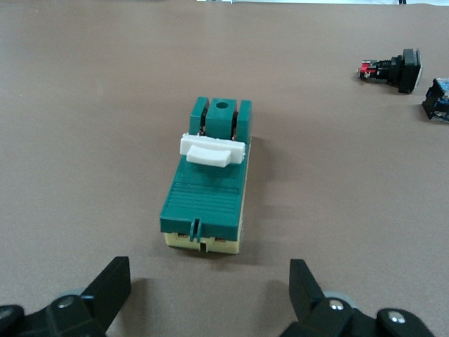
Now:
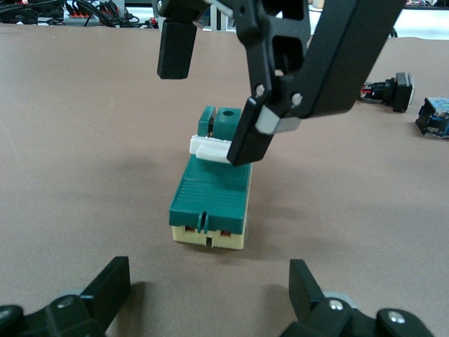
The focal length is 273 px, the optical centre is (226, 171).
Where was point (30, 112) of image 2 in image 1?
[14, 101]
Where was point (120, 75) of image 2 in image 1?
[109, 56]
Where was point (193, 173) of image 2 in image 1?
[185, 174]
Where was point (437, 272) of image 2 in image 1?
[438, 274]
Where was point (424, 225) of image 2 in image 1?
[426, 222]
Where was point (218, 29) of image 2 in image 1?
[213, 0]
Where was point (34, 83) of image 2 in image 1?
[17, 67]
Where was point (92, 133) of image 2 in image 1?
[80, 124]
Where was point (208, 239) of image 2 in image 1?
[201, 244]
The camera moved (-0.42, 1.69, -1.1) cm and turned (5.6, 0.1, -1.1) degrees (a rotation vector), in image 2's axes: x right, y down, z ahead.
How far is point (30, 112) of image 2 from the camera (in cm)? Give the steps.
Match in image 1: (14, 101)
Lens distortion: small
With the camera's turn undone = (14, 101) rotated by (-5.6, -0.1, 1.1) degrees = (19, 125)
Disparity in y = 125 - 112 = 13 px
Pixels from centre = 125 - 171 = -46 px
Depth = (focal length * move down - pixels from centre * move ahead) / disparity = (273 * 1.69 - (-46) * (-1.1)) / 13 = (461.37 - 50.6) / 13 = 410.77 / 13 = 31.6 cm
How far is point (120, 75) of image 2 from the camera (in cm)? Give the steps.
Match in image 1: (109, 56)
Lens distortion: small
With the camera's turn undone = (109, 56) rotated by (-5.6, -0.1, 1.1) degrees = (114, 84)
Disparity in y = 84 - 75 = 9 px, too small to triangulate
Depth by eye: about 41.6 cm
